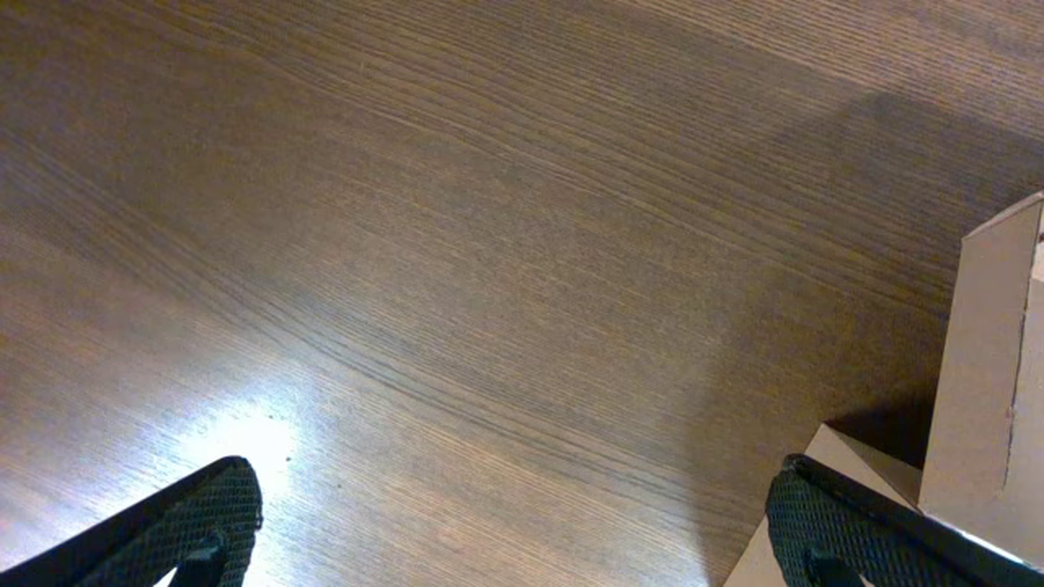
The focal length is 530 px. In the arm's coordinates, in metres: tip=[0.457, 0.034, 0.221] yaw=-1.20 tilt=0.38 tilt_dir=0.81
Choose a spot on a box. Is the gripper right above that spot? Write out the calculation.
Box: pixel (984, 463)
Where the gripper would land: (587, 309)
Gap right in the picture ≈ 0.148 m
Gap up in the picture ≈ -0.035 m
Picture right, in the arm's axes = (cos(yaw), sin(yaw)) = (cos(-1.20), sin(-1.20)) = (0.362, -0.932)
Picture up, in the arm's axes = (-sin(yaw), cos(yaw)) = (0.932, 0.362)
Move = gap right × picture right + gap up × picture up = 0.148 × (0.362, -0.932) + (-0.035) × (0.932, 0.362) = (0.021, -0.151) m
New position = tip + move = (0.457, 0.034) + (0.021, -0.151) = (0.478, -0.117) m
Distance to move = √(0.021² + (-0.151)²) = 0.152 m
Lined up (within 0.02 m)? 0.152 ≥ 0.02, so no
